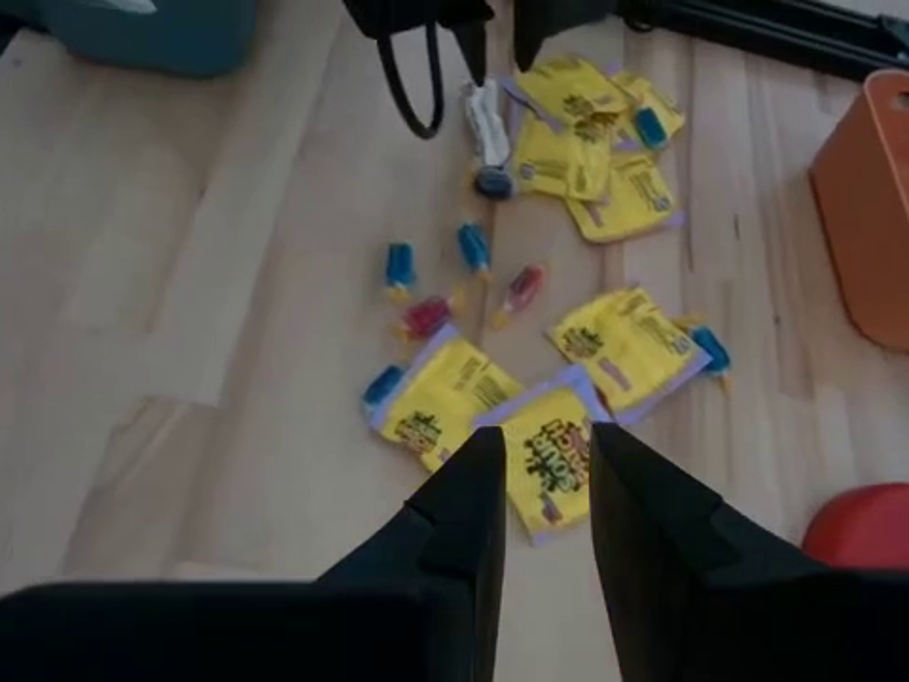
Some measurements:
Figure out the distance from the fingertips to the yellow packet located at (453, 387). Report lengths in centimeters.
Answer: 24.0
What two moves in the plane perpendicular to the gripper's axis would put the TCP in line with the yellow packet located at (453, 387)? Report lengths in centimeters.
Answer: left: 2.2 / down: 8.9
